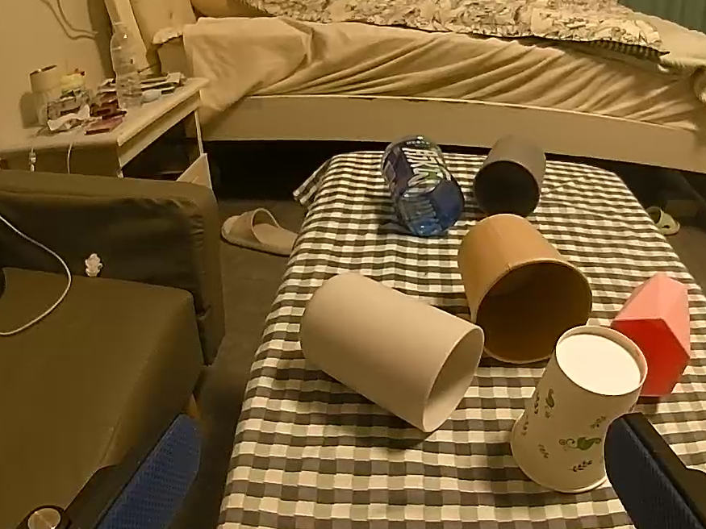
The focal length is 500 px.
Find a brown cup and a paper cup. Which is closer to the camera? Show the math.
Brown cup: at (528, 295), depth: about 39.5 cm
Paper cup: at (411, 357), depth: about 27.4 cm
Comparison: 27.4 < 39.5
Answer: paper cup
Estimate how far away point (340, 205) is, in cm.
53.2
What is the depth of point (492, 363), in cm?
35.5
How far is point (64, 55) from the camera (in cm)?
105.4
